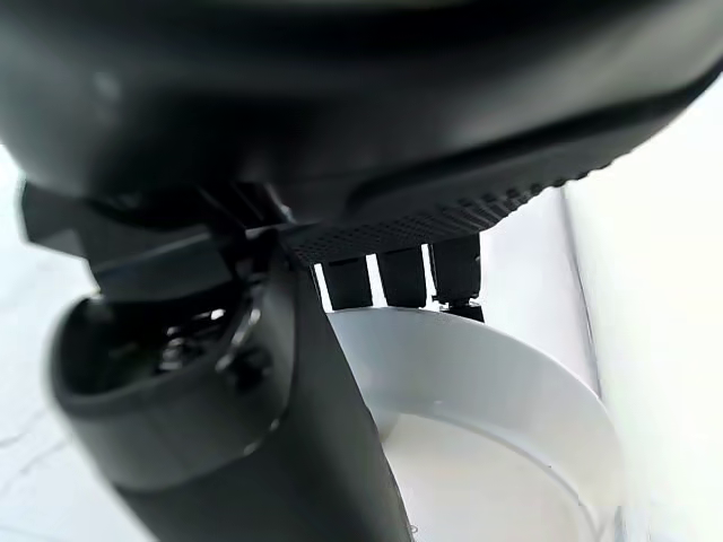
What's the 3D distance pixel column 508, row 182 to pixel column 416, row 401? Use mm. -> approximately 72 mm
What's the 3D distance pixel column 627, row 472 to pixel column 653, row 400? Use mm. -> approximately 102 mm
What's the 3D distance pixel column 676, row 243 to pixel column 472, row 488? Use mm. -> approximately 373 mm
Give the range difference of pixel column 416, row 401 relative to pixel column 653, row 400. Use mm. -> approximately -253 mm
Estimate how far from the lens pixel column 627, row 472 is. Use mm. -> approximately 395 mm
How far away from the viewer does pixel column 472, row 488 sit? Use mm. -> approximately 125 mm
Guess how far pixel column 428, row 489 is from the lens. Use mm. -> approximately 127 mm
